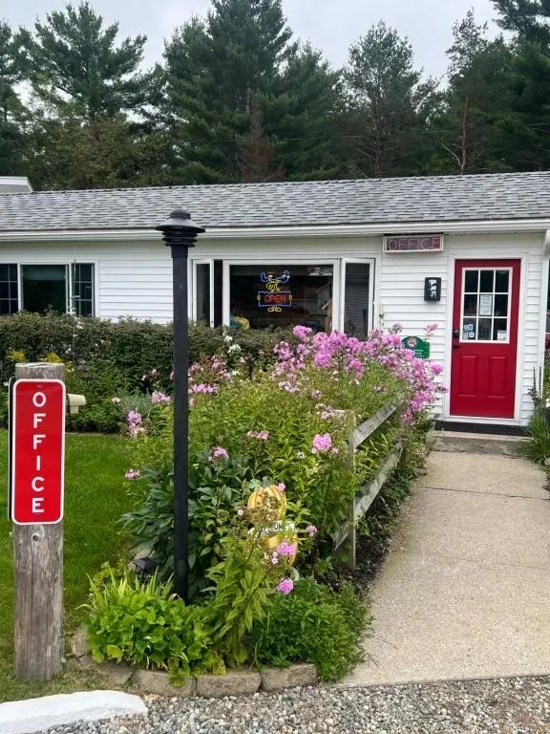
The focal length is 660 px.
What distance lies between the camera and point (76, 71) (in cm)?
3109

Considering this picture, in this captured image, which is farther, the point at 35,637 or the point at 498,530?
the point at 498,530

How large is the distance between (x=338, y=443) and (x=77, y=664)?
1.61m

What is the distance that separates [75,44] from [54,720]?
111ft

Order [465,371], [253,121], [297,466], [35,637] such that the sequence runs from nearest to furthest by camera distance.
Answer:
[35,637]
[297,466]
[465,371]
[253,121]

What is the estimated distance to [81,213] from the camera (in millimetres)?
11039

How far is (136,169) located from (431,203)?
75.8 feet

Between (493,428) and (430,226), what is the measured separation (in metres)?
2.66

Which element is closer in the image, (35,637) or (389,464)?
(35,637)

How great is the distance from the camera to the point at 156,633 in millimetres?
2758

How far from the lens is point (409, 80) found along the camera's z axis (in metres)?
28.0

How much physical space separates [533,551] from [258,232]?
596 centimetres

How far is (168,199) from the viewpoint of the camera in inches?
463

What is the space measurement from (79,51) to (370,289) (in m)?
27.9

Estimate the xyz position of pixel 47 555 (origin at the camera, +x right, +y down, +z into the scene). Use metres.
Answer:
(-0.93, 0.77, 2.69)

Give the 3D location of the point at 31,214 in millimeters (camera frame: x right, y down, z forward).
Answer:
(-4177, -2618, 11352)

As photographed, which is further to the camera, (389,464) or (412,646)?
(389,464)

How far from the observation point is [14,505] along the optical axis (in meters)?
2.65

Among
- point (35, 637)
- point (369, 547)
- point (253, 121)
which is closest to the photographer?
point (35, 637)

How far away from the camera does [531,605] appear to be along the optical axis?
140 inches

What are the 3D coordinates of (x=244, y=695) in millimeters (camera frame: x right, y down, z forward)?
(-124, 1350, 2719)

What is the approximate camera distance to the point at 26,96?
3169 cm

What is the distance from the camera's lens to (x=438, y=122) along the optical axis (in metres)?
25.5
